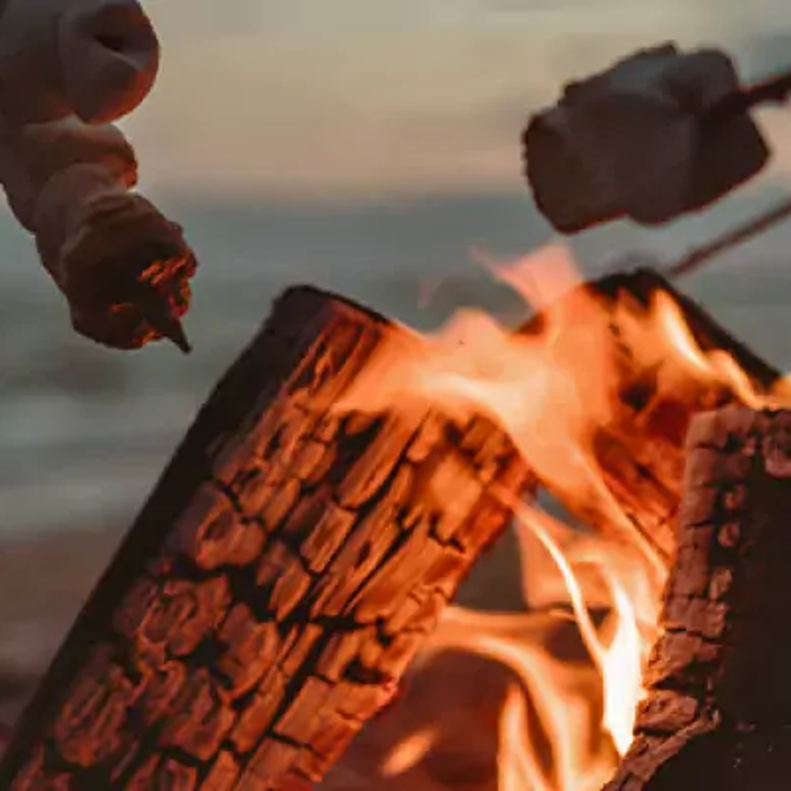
What depth would a depth sensor at the camera report for the surface at (x=133, y=281)?
I'd estimate 63.7cm.
Pick the nearer of the surface at (x=311, y=534) and the marshmallow seen at (x=641, y=143).
The marshmallow seen at (x=641, y=143) is the nearer one.
Estimate how far from the lens the surface at (x=82, y=190) is.
About 66.0cm from the camera.
Find the depth of the surface at (x=151, y=576).
Approximately 81.7cm.
Tell me how far it is between the surface at (x=151, y=576) and the marshmallow seen at (x=641, y=143).
About 34.0cm, straight-line.
